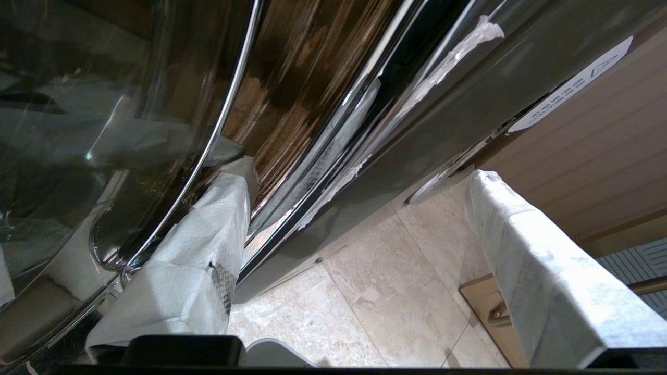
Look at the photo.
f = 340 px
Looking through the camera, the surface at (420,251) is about 103.6 cm away.
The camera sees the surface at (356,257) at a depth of 87.7 cm.
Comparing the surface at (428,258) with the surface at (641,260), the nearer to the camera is the surface at (641,260).
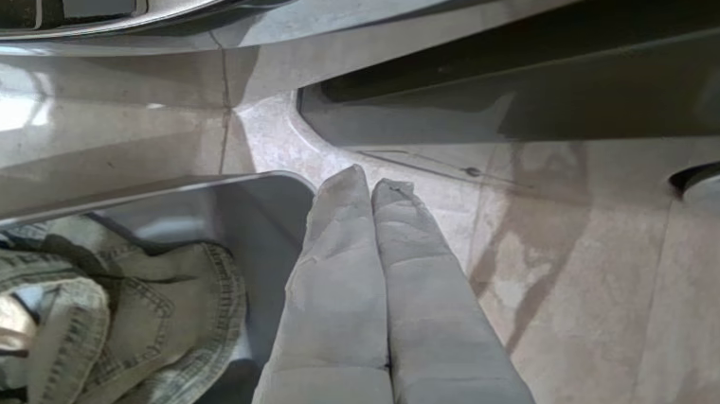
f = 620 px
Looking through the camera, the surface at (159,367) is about 60.3 cm away.
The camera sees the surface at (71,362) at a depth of 55.0 cm.
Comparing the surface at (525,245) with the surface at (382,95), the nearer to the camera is the surface at (382,95).
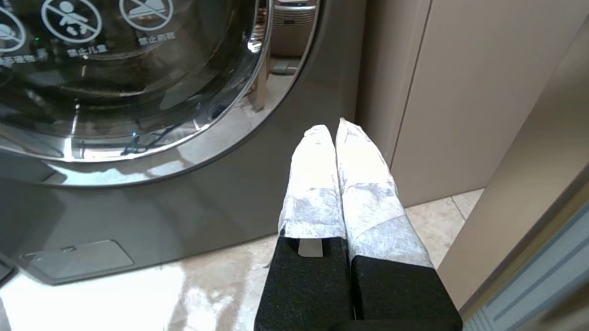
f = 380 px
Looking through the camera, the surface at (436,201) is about 89.5 cm away.
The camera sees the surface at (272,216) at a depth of 78.9 cm.
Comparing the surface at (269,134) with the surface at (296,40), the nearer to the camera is the surface at (296,40).
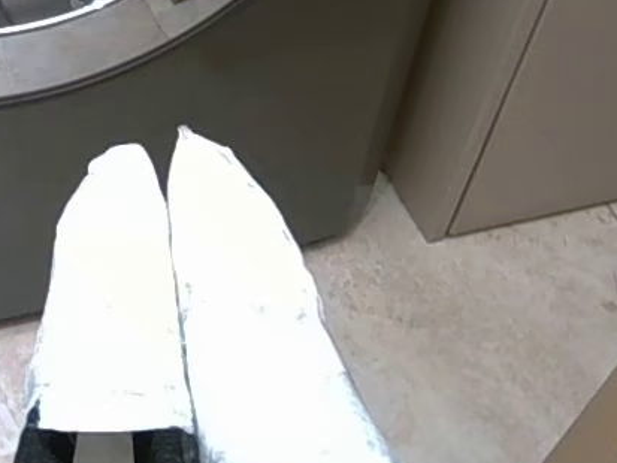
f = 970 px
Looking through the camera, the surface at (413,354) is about 93.4 cm away.
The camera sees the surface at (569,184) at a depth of 102.3 cm.
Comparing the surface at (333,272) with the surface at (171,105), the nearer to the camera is the surface at (171,105).
